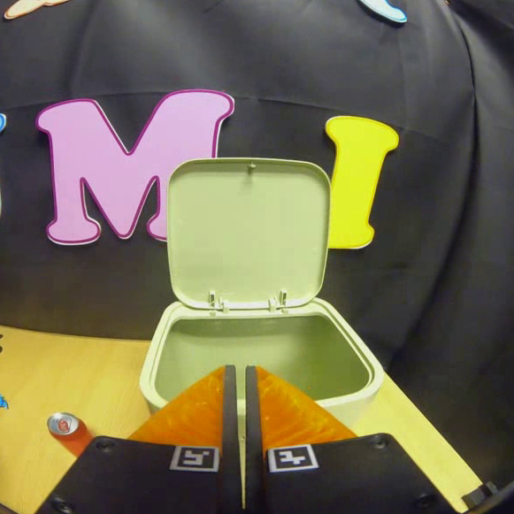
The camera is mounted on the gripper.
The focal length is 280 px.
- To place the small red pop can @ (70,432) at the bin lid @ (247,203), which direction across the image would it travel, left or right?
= right
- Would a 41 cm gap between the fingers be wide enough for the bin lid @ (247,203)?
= Yes.
